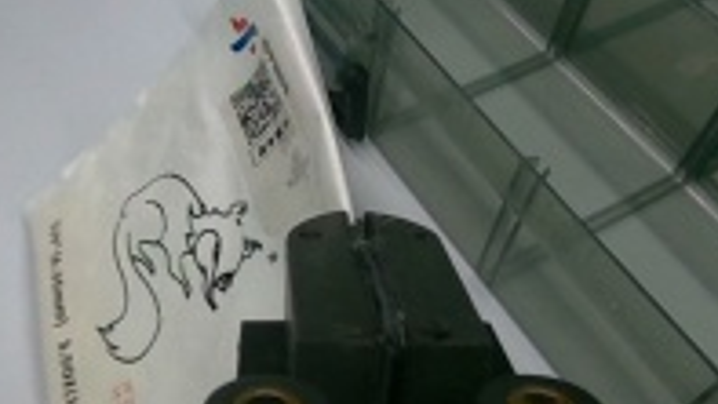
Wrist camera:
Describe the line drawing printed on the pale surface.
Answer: It is a black outline of a fox-like animal with a long, bushy tail.
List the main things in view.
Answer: White printed packet, clear greyish compartment box, black gripper
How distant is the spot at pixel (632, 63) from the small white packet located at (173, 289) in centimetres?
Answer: about 13.0 cm
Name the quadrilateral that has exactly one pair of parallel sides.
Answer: A trapezoid (trapezium)
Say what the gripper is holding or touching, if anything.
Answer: The gripper's jaws appear to be pinching the edge of the white printed packet.
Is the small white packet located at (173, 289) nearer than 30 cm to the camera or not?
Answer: yes
